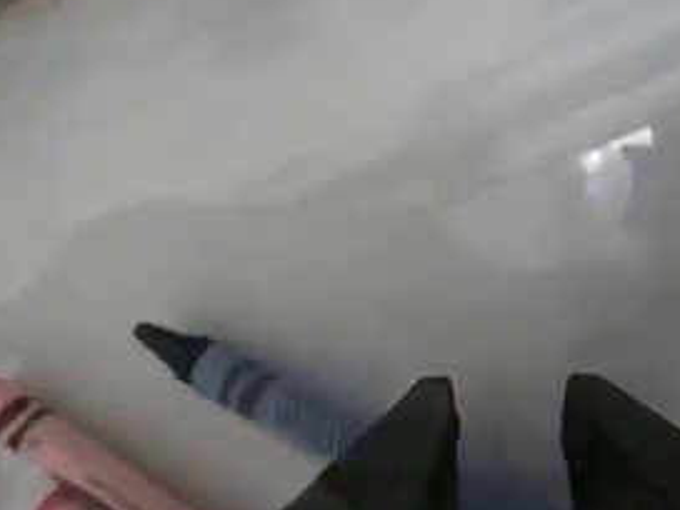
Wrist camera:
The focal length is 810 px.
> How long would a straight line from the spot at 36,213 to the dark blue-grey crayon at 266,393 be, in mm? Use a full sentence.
As the crow flies, the spot at 36,213 to the dark blue-grey crayon at 266,393 is 69 millimeters.
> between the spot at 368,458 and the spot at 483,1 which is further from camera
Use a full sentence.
Of the spot at 368,458 and the spot at 483,1, the more distant from the viewpoint is the spot at 483,1.
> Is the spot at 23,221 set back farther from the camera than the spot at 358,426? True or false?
True
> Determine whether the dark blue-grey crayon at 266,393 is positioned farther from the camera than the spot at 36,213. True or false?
False
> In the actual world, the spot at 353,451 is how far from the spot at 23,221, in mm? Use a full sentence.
The actual distance between the spot at 353,451 and the spot at 23,221 is close to 118 millimeters.
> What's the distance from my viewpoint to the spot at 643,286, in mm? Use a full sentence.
The spot at 643,286 has a depth from the camera of 123 millimeters.
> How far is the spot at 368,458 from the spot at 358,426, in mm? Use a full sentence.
The spot at 368,458 and the spot at 358,426 are 58 millimeters apart.
